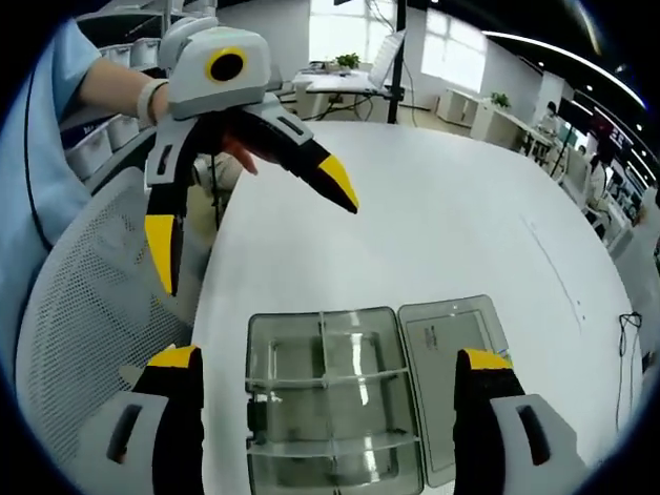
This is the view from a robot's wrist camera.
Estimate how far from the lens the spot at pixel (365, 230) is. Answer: Approximately 29.1 centimetres
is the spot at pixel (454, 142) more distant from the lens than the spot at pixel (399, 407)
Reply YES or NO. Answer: YES
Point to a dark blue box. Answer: Not in the image
